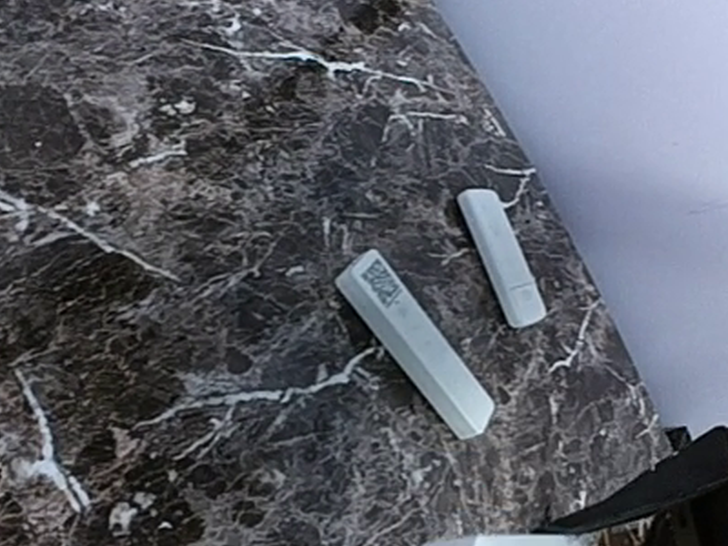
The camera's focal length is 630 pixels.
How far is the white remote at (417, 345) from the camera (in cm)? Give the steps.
Real size ≈ 15.0 cm
Edges: (353, 263), (482, 430)
Apparent size = √((482 − 353)² + (430 − 263)²) = 211 px
Depth = focal length × real size ÷ apparent size = 630 × 15.0 ÷ 211 = 44.8 cm
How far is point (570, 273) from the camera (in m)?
0.692
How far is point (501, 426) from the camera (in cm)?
49.2
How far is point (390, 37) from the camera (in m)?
0.601
